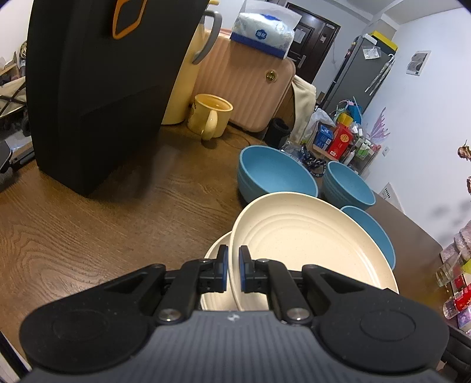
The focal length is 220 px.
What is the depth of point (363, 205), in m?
0.421
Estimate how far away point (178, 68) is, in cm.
36.1
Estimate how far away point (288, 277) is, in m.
0.087
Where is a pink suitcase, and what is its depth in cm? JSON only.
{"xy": [254, 80], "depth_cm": 50.3}
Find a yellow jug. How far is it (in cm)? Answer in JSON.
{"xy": [180, 97], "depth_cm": 45.0}
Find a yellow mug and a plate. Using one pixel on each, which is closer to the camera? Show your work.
Yellow mug: pixel (210, 113), depth ≈ 45.1 cm
Plate: pixel (295, 229), depth ≈ 21.9 cm
Depths: 21.9 < 45.1
Closer: plate
